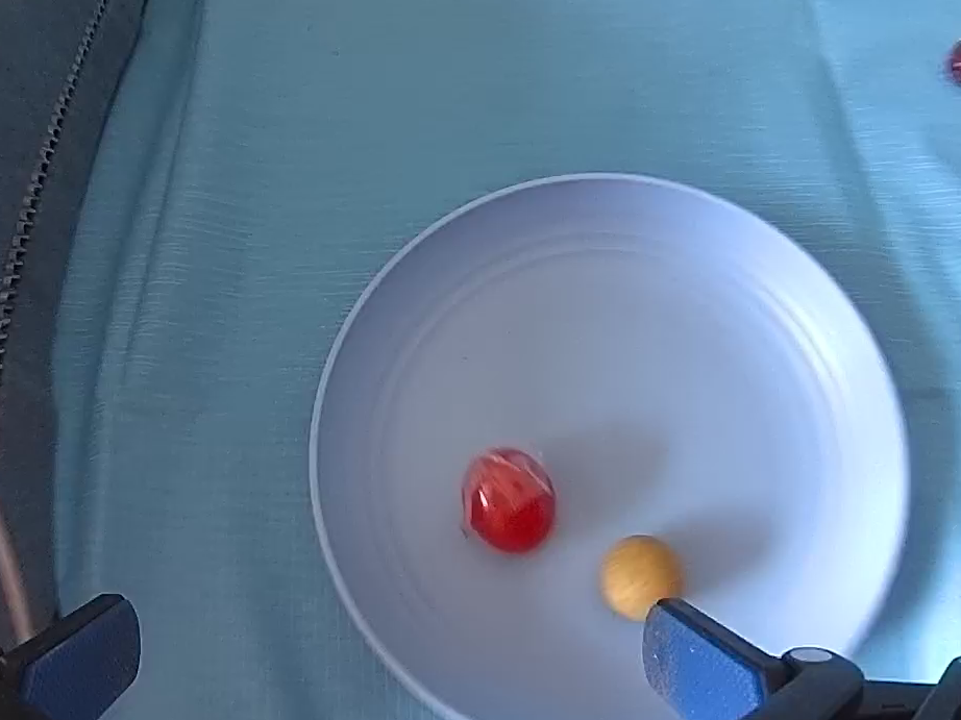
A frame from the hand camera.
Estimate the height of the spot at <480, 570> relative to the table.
~0.0 centimetres
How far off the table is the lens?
~24.9 centimetres
